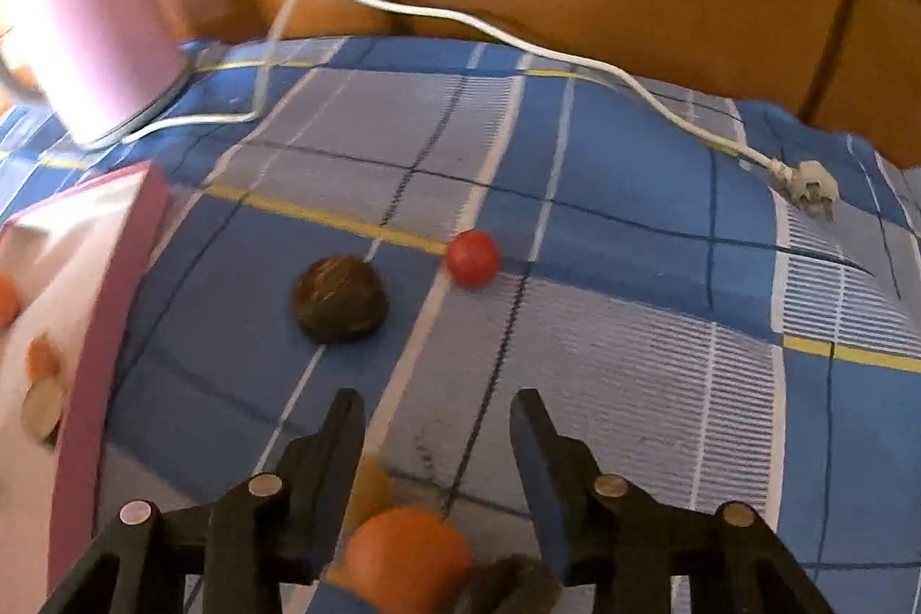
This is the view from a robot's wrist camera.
If the camera turned toward the kettle and badly overshot, from which edge of the view would the kettle leave, right or left? Format: JSON
=> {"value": "right"}
Turn the image a quarter turn anticlockwise: which of the orange at column 407, row 562 or the kettle is then nearer the right-hand edge? Format: JSON
=> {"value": "the orange"}
Which way in the image should the orange at column 407, row 562 be dragged so it ends up nearer the kettle, right or left? Format: JSON
=> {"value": "left"}
